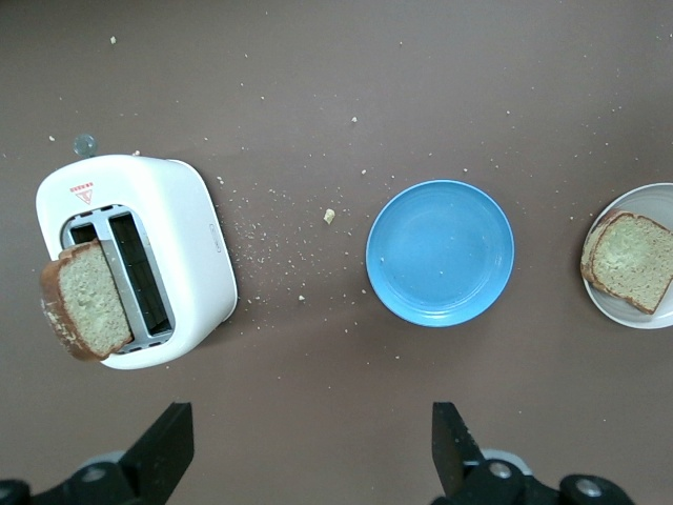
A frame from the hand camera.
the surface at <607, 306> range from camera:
22 in
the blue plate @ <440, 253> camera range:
22 in
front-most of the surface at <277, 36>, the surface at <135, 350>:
the surface at <135, 350>
